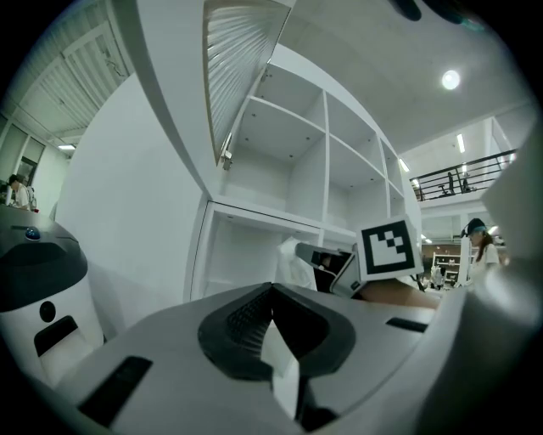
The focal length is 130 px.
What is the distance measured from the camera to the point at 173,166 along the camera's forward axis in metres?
0.421

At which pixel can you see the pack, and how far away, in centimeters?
[293, 261], 24.6 centimeters

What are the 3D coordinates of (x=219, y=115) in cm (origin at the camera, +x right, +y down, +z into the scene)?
(-6.5, -12.9, 13.0)

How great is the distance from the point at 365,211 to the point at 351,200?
0.120 m

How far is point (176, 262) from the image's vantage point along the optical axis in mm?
404

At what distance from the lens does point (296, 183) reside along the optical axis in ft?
1.671

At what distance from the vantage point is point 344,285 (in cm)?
13.7

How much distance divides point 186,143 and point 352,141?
3.090 feet

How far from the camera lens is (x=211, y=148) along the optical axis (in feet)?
0.474

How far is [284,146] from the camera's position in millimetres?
483

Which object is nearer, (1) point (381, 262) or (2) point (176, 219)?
(1) point (381, 262)

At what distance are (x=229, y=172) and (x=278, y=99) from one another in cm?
48.1

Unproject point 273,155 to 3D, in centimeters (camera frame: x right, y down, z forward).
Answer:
(1.3, -28.9, 55.7)

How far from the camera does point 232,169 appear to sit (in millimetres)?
497

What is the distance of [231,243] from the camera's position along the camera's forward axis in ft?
1.539

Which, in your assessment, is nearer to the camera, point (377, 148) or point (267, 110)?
point (267, 110)

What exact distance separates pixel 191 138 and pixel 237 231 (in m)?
0.416
